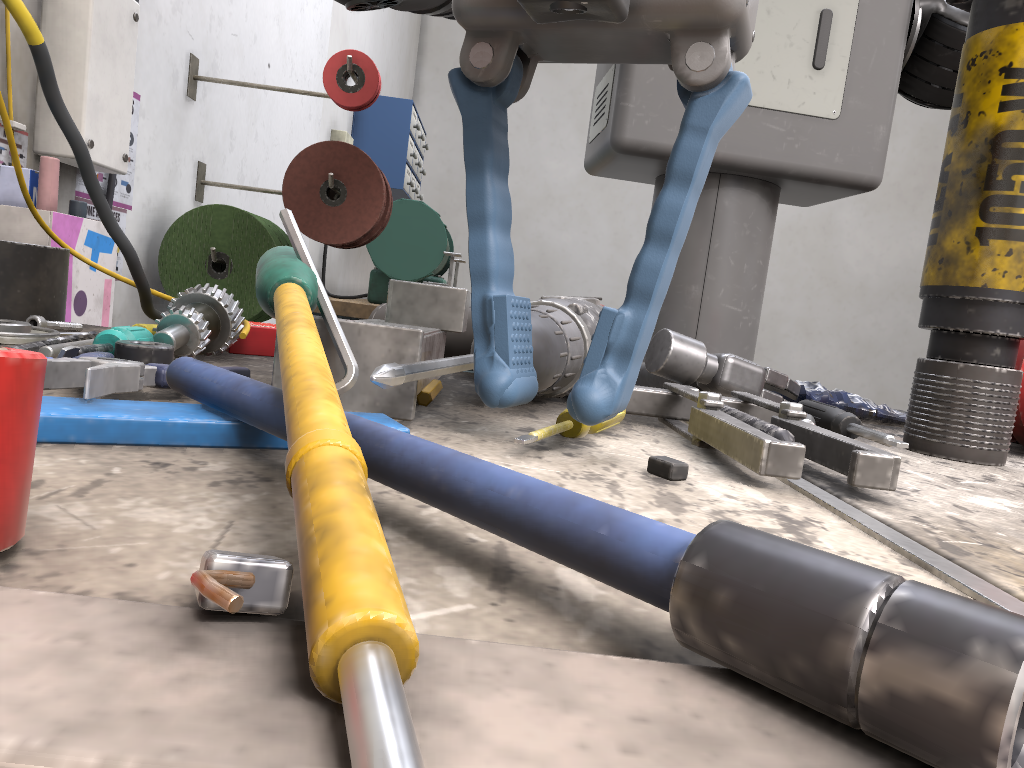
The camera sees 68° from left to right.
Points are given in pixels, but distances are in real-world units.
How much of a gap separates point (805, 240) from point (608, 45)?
2865 millimetres

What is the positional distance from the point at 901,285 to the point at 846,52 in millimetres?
2367

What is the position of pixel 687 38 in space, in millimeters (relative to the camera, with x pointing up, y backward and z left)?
(110, -243, -56)

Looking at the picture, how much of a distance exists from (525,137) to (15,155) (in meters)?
2.530

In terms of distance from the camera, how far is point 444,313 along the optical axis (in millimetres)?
440

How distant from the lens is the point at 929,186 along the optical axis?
2.873 metres

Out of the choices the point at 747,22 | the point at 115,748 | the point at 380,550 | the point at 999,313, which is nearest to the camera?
the point at 115,748

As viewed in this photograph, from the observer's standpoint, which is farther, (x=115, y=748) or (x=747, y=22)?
(x=747, y=22)

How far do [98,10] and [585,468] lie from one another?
0.626 meters

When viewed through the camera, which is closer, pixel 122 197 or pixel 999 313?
pixel 999 313

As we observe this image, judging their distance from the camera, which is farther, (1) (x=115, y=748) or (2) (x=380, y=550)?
(2) (x=380, y=550)

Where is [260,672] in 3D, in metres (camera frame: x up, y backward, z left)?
(-0.033, -0.086, 0.028)

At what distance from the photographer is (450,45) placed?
278.3 cm

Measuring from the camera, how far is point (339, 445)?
124 mm

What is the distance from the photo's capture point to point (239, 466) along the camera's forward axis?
19.3cm

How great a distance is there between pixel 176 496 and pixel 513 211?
9.092 feet

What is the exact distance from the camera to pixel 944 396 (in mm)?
390

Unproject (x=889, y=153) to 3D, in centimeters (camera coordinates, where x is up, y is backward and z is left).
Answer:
(86.6, -285.7, -141.9)

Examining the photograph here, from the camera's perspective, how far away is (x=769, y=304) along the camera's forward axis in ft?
9.532

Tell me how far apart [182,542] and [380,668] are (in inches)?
2.95

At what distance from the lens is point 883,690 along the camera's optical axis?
8.3 centimetres

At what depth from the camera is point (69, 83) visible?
0.625m

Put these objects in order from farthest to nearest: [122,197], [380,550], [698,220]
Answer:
[698,220] > [122,197] > [380,550]
